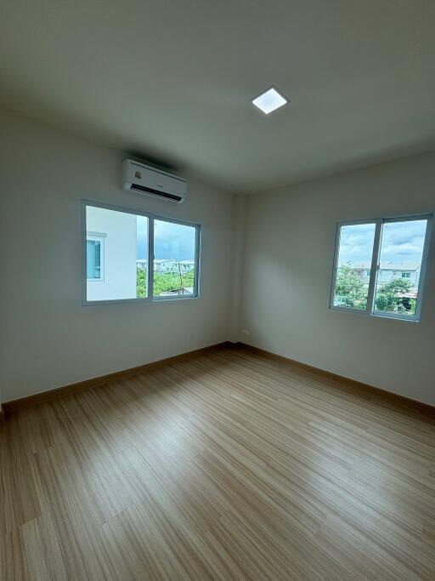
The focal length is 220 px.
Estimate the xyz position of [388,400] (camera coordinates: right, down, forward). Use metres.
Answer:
(1.99, 1.27, 2.60)

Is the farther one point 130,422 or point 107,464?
point 130,422

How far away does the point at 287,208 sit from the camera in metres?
3.48

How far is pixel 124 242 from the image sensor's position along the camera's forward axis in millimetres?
2840

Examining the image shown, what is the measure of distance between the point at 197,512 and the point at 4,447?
155 centimetres

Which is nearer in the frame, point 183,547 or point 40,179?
point 183,547

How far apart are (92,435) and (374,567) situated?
6.49ft

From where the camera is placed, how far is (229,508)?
1339mm

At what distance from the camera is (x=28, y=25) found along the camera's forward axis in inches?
49.7

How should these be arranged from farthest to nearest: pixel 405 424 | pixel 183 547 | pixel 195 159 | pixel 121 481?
pixel 195 159, pixel 405 424, pixel 121 481, pixel 183 547

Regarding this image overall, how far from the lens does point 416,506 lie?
1.41 meters

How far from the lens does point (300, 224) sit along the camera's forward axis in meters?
3.35

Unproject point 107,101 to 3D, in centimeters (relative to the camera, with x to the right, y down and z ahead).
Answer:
(-89, -153, 182)

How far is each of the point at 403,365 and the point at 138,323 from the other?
3.20 metres

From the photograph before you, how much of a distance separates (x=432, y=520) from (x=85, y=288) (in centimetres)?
327

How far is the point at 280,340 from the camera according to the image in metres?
3.60

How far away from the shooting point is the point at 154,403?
236 cm

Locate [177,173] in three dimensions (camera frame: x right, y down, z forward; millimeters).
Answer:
(-555, -1635, 3152)

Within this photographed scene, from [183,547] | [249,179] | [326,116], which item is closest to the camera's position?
[183,547]

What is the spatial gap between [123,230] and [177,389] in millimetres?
2046

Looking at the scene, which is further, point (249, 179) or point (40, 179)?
point (249, 179)

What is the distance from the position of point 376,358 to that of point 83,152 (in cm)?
405

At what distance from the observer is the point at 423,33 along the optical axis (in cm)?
120
